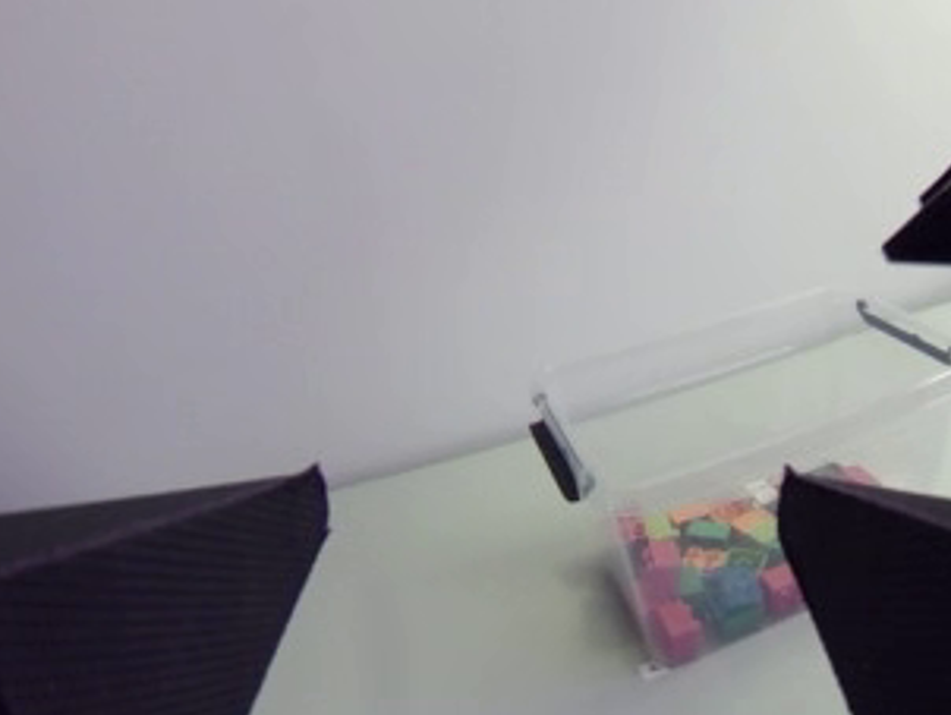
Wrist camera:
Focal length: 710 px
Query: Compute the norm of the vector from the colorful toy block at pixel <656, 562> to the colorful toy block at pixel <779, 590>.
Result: 0.109 metres
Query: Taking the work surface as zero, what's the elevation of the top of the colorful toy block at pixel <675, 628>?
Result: 0.055 metres
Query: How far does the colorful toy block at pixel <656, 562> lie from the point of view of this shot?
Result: 0.406 metres
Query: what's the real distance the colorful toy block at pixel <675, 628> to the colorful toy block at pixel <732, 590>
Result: 0.045 metres
